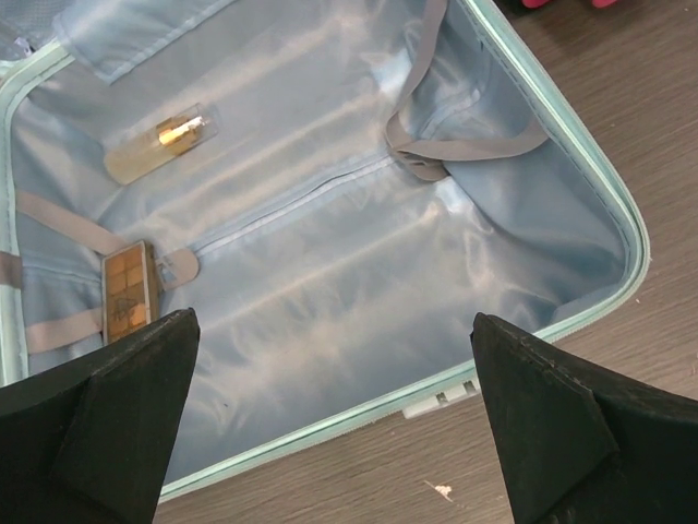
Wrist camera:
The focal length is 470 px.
(1) Once the picture is given a quarter turn to the right, is the luggage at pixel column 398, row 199 positioned higher or lower than the bottle at pixel column 183, row 130?
Solution: lower
(2) If objects are stored in an array ordered by image column, with index 0 at the left, which gets index 0: the bottle at pixel column 183, row 130 or the luggage?
Solution: the bottle
